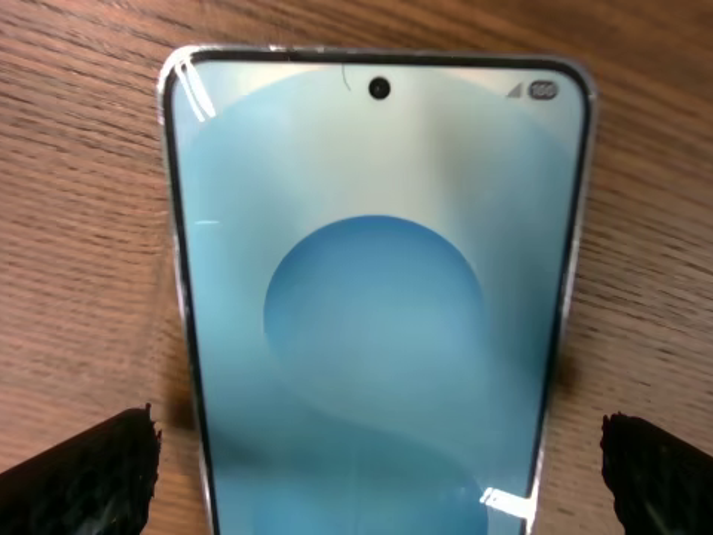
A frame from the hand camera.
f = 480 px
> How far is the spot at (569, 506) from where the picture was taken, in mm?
115 mm
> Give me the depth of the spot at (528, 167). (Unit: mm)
85 mm
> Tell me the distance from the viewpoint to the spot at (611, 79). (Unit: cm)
8.5 cm
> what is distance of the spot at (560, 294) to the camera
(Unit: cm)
9.5 cm
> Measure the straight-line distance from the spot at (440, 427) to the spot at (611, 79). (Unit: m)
0.075 m
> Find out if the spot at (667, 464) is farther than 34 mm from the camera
yes
